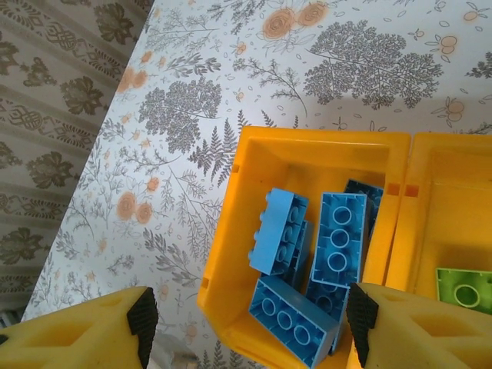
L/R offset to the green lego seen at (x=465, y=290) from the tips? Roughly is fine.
14 cm to the right
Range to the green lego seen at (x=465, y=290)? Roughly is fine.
19 cm
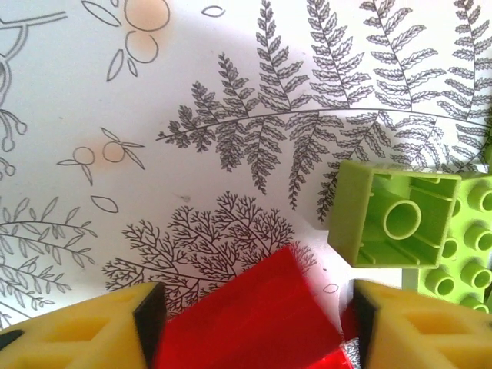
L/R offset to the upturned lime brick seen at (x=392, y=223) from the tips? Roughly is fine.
5 cm to the right
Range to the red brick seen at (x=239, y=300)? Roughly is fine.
11 cm
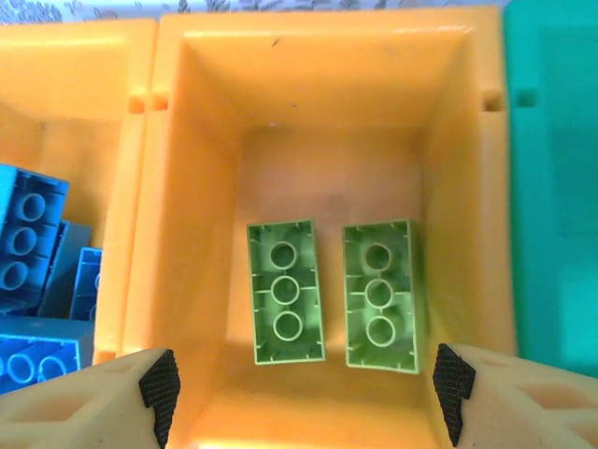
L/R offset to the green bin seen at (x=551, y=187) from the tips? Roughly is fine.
8 cm to the right
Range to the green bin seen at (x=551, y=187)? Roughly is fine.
11 cm
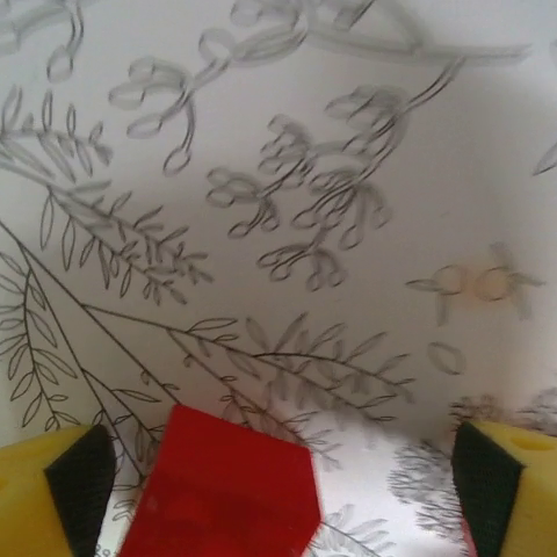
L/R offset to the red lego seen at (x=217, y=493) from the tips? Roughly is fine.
1 cm to the left
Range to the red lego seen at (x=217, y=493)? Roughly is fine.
8 cm
